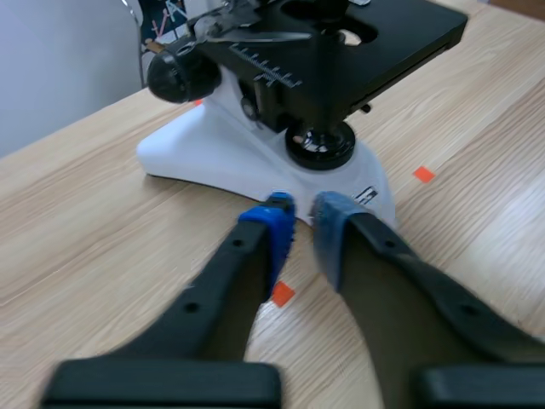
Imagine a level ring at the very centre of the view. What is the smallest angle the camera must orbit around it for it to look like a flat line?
53 degrees
